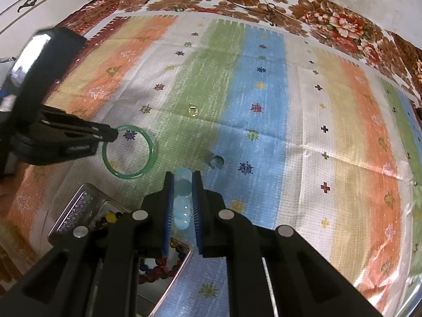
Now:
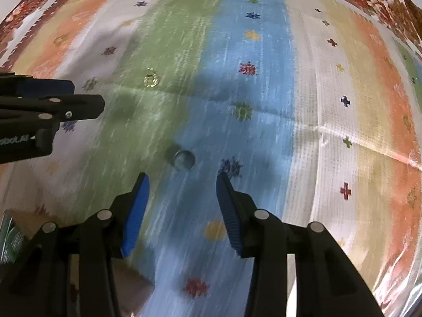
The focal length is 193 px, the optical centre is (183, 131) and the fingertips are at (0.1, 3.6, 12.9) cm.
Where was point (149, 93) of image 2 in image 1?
[192, 120]
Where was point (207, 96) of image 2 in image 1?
[231, 125]
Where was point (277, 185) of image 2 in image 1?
[276, 180]
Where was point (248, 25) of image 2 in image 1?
[258, 78]
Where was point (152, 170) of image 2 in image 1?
[195, 168]
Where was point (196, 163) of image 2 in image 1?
[224, 164]
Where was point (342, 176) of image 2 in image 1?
[322, 177]
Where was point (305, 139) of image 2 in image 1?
[293, 152]
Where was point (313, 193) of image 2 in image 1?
[300, 186]
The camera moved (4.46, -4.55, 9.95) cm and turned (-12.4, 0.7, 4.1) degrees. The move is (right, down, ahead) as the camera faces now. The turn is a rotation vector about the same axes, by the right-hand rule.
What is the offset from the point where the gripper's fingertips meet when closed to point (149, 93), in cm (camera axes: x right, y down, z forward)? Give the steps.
Match in image 1: (192, 120)
Lens distortion: small
Corrected for the turn = (192, 120) rotated by (12.4, -0.7, -4.1) degrees = (188, 76)
Shift in x = 188 - 149 = 39 px
Pixels from centre = 188 - 183 = 5 px
Depth = (focal length * move right - pixels from centre * move ahead) / shift = (193 * 4.46 - 5 * 9.95) / 39 = (860.78 - 49.75) / 39 = 811.03 / 39 = 20.8 cm
Right of the camera ≈ -3.8 cm
Down from the camera ≈ -4.3 cm
Offset = (right, down, depth) - fingertips = (-3.8, -4.3, 20.8) - (0.1, 3.6, 12.9) = (-3.9, -7.9, 7.9) cm
Would the fingertips close on that exact spot? no
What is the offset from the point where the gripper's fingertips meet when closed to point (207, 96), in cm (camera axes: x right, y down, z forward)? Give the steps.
Match in image 1: (231, 125)
Lens distortion: small
Corrected for the turn = (231, 125) rotated by (12.4, -0.7, -4.1) degrees = (228, 79)
Shift in x = 228 - 207 = 21 px
Pixels from centre = 228 - 183 = 45 px
Depth = (focal length * move right - pixels from centre * move ahead) / shift = (193 * 4.46 - 45 * 9.95) / 21 = (860.78 - 447.75) / 21 = 413.03 / 21 = 19.7 cm
Right of the camera = (x - centre x) * depth / focal length = (207 - 183) * 19.7 / 193 = 2.4 cm
Down from the camera = (y - centre y) * depth / focal length = (96 - 131) * 19.7 / 193 = -3.6 cm
Offset = (right, down, depth) - fingertips = (2.4, -3.6, 19.7) - (0.1, 3.6, 12.9) = (2.3, -7.2, 6.8) cm
Would the fingertips close on that exact spot? no
